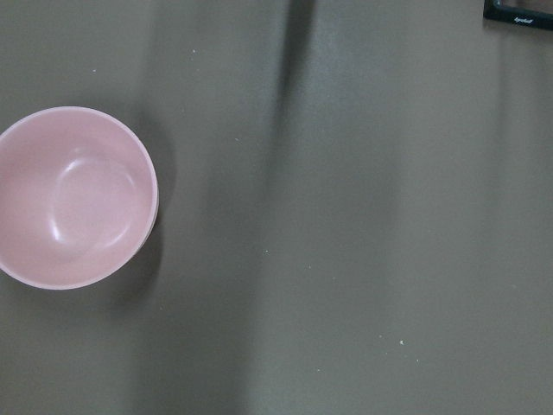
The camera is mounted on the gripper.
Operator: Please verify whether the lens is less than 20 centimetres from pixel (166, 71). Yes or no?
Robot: No.
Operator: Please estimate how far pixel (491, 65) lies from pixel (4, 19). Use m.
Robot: 0.442 metres.
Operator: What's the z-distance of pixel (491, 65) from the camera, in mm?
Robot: 360 millimetres.
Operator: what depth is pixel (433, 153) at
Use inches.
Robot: 13.7 inches.
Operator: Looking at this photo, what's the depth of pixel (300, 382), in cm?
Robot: 32.2 centimetres.
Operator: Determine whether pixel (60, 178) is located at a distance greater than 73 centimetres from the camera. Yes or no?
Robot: No.
